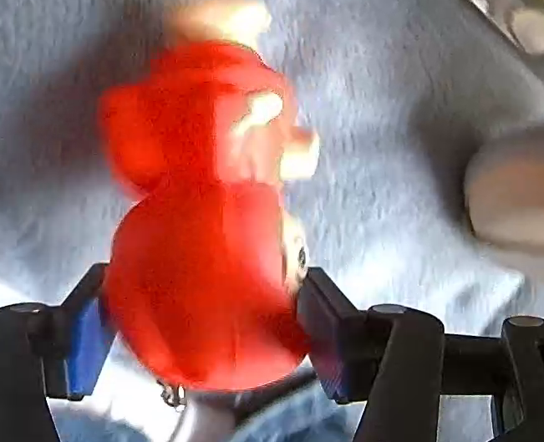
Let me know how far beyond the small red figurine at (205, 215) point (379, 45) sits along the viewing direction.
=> Around 9.7 centimetres.
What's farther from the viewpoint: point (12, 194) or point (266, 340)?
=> Point (12, 194).
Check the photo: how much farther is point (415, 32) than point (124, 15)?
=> Around 3.9 centimetres.
